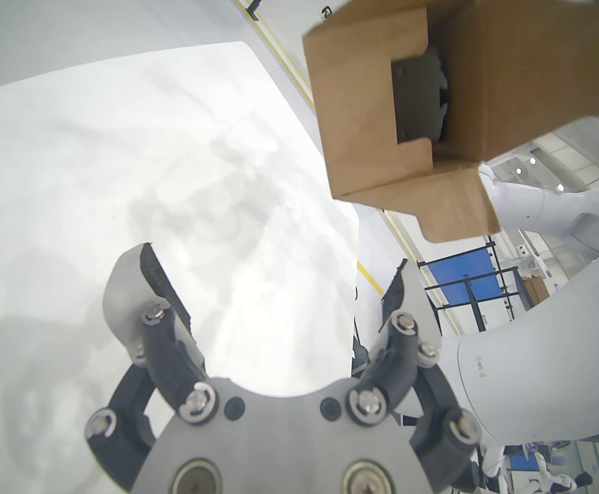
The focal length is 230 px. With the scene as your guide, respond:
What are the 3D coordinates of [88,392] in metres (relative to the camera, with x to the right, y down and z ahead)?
(-0.150, 0.104, 0.138)

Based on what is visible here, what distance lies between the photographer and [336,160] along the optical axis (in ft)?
0.410

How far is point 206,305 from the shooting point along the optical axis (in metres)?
0.238

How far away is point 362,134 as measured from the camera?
0.387 feet

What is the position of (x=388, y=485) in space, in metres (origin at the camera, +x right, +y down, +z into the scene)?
(0.019, 0.050, 0.043)

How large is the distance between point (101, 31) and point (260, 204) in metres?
1.335

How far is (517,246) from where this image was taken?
355.8 cm

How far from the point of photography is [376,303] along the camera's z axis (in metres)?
2.174

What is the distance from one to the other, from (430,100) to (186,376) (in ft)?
0.599

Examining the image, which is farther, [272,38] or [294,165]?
[272,38]

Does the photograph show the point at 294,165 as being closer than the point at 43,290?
No

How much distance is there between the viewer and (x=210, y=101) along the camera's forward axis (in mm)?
355

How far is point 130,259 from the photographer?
0.279 feet

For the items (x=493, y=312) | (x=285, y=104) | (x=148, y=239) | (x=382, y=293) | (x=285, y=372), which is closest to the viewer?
(x=148, y=239)

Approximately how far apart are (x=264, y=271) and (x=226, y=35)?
7.547 ft

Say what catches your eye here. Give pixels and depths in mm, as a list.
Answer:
- carton [421,116]: 139 mm

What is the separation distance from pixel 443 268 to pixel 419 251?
432 mm

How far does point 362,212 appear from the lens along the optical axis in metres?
2.774
